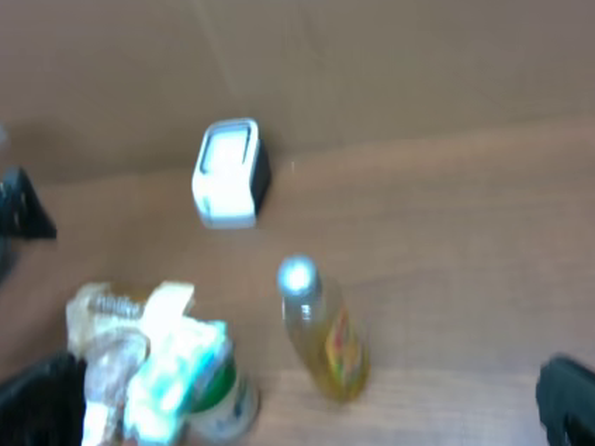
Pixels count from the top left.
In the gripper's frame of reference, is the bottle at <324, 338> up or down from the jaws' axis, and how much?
Go 0.17 metres down.
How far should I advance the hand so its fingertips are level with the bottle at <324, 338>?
Close to 0.22 metres.
